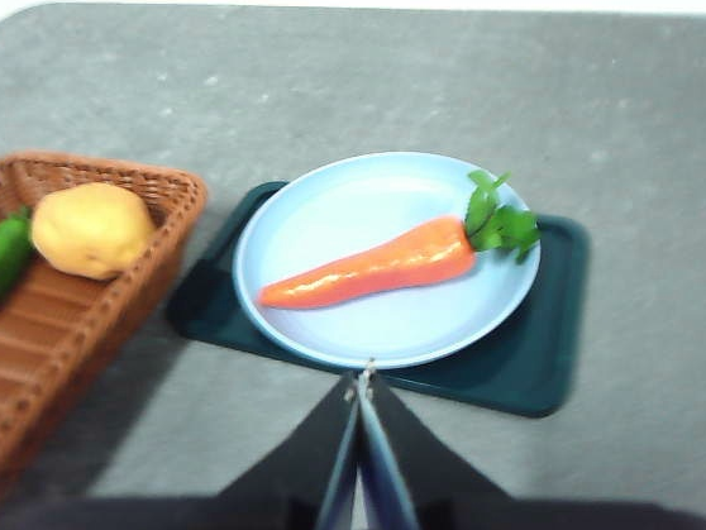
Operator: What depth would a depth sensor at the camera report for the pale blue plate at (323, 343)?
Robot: 35.3 cm
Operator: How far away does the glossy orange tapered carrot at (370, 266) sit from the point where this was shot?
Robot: 35.9 cm
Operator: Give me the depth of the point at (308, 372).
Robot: 35.3 cm
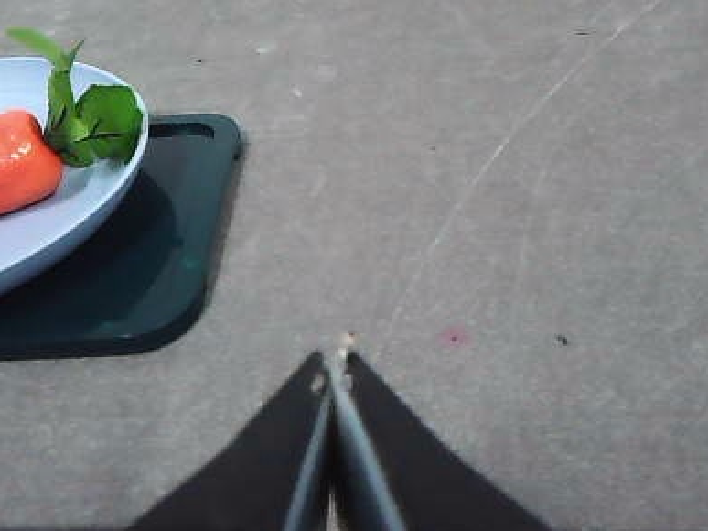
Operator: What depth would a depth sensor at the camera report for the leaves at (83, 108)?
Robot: 35.2 cm
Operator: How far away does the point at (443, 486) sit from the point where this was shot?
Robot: 8.9 cm
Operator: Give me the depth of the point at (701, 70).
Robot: 42.3 cm
